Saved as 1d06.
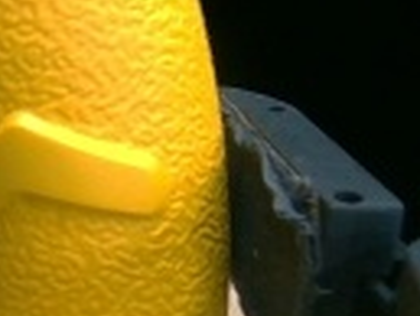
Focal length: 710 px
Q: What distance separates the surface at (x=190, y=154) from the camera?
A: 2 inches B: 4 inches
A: B
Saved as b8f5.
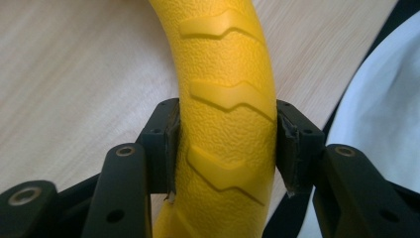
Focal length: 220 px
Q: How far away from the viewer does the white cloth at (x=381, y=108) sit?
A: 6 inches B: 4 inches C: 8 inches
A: C
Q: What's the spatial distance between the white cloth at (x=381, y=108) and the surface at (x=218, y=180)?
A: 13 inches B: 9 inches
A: B
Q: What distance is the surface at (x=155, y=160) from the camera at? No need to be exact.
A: 3 inches
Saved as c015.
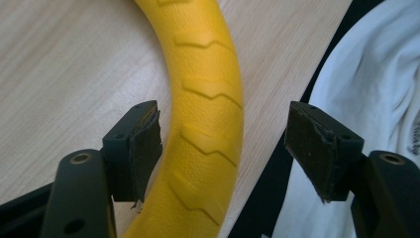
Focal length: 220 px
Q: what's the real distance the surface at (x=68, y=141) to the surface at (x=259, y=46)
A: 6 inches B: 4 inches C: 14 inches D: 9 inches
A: A
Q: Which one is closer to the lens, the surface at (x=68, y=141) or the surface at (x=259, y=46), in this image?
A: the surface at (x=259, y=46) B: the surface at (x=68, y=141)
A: B
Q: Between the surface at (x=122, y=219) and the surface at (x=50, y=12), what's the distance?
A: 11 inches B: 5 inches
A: B
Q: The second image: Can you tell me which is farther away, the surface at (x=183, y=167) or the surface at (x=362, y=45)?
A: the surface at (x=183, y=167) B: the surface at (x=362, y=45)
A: B
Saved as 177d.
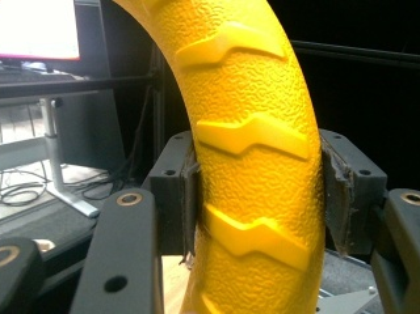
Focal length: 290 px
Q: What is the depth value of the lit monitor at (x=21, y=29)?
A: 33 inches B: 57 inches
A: B
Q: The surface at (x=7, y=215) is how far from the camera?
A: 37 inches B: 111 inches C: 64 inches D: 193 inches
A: C
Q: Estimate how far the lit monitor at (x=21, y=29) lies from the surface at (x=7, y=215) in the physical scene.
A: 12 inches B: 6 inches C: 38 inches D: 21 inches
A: C
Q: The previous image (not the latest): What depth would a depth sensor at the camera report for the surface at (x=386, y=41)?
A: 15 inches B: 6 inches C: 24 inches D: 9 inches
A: D
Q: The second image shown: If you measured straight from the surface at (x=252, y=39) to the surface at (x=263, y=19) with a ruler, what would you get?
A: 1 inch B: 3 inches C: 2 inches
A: B
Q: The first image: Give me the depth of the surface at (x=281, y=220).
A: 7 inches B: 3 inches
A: B
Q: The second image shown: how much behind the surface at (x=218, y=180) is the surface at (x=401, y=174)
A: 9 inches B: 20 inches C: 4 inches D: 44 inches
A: C
